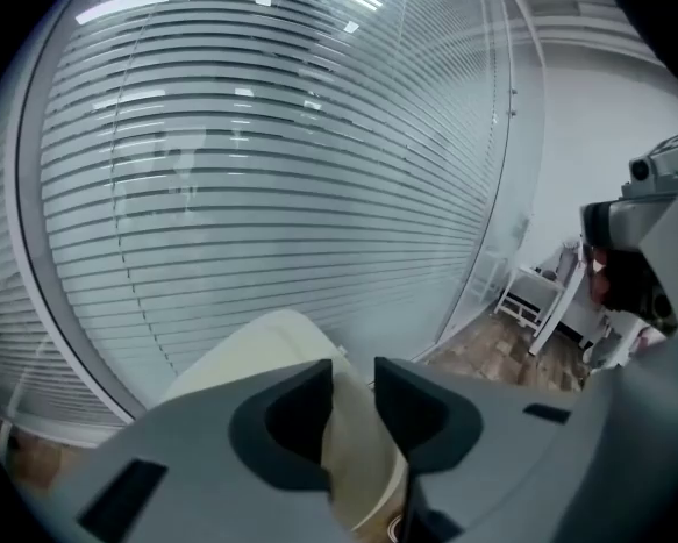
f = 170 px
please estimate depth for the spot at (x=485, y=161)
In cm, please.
37.3 cm.
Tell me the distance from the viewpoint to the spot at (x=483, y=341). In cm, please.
77.7 cm.
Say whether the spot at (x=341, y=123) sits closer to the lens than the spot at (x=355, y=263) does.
Yes.
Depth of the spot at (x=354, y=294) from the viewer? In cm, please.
33.7 cm.
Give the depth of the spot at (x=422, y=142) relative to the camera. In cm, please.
25.9 cm.
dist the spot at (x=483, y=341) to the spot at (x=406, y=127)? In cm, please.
109.7 cm.
